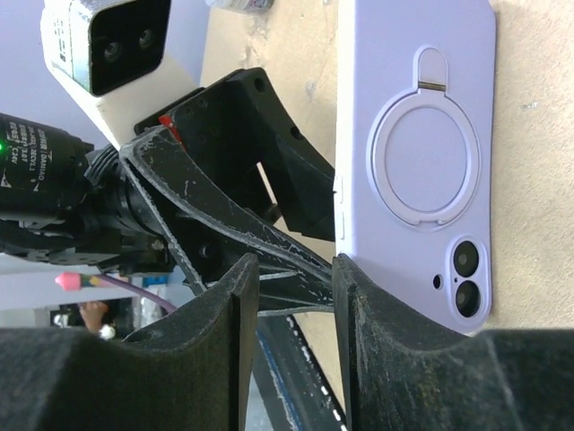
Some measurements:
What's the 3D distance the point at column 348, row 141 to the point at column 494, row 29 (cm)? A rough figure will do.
9 cm

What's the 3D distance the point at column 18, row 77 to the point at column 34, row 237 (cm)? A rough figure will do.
44 cm

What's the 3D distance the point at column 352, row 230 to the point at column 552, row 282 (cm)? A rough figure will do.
9 cm

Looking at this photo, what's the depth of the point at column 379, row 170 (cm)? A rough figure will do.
15 cm

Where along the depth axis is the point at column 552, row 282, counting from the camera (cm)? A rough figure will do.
15 cm

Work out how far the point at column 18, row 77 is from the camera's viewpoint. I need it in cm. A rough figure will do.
56 cm

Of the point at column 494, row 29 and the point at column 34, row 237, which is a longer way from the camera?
the point at column 34, row 237

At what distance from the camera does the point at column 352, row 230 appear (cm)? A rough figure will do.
15 cm

